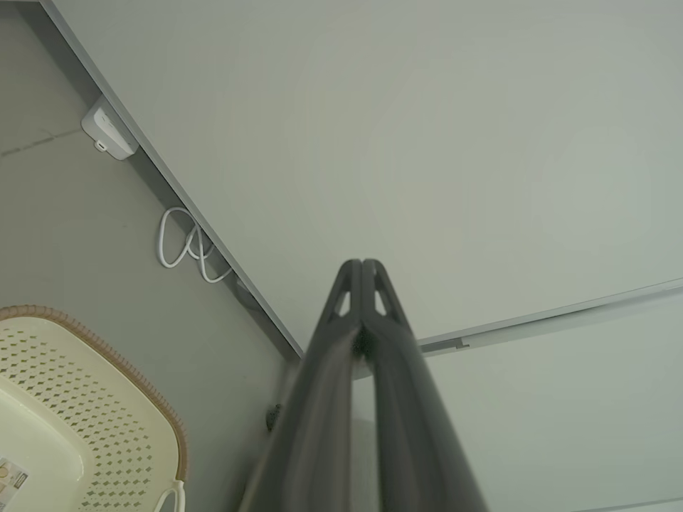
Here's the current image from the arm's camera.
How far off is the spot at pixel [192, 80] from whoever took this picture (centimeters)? 59.4 cm
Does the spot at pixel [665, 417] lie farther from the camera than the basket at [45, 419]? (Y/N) Y
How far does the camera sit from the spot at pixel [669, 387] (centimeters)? 89.0 cm
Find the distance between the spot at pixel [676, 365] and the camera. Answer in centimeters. 83.9 cm
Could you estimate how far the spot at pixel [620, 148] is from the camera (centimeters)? 56.9 cm
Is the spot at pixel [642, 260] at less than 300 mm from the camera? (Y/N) N
